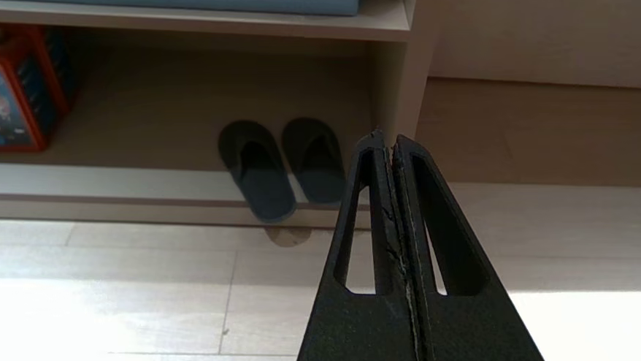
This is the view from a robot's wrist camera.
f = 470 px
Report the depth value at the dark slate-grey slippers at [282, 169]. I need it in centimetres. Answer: 91.5 centimeters.
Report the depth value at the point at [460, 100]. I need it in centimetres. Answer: 122.0 centimeters.
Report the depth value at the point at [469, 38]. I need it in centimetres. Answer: 118.6 centimeters.
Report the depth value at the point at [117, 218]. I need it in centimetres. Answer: 91.8 centimeters.
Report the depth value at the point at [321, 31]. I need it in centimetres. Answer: 62.5 centimeters.
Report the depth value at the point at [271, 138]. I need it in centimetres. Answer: 98.1 centimeters.
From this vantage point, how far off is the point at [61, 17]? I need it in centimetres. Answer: 62.8 centimeters.
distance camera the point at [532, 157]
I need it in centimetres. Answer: 108.4 centimeters.
